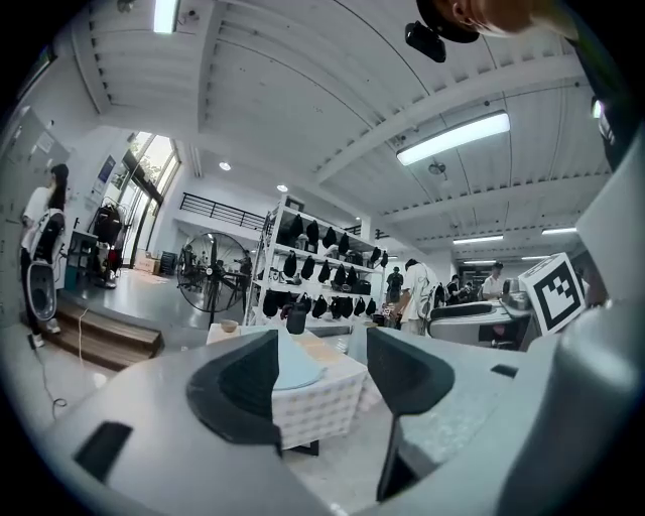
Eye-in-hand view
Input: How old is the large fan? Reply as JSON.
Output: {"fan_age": null, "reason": "The photo can't show how old it is"}
Input: camera to the spot at pixel (335, 203) distance pls
Output: 2.84 meters
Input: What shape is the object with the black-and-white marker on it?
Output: A cube
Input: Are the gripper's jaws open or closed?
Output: The gripper's jaws are open.
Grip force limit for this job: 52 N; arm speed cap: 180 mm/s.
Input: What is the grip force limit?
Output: The grip force limit is 52 N.
